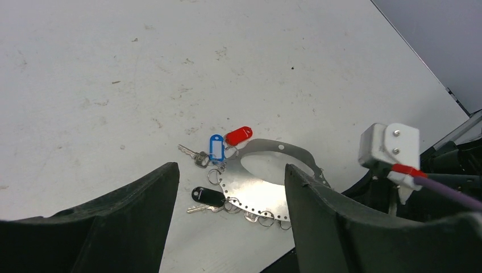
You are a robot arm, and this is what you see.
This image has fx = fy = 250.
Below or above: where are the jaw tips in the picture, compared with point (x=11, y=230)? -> The jaw tips appear above point (x=11, y=230) in the picture.
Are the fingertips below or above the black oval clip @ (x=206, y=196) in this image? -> In the image, the fingertips are above the black oval clip @ (x=206, y=196).
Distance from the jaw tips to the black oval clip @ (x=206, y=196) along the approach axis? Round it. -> Around 0.08 m to go.
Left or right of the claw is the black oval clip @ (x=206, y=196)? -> Left, judging by the image.
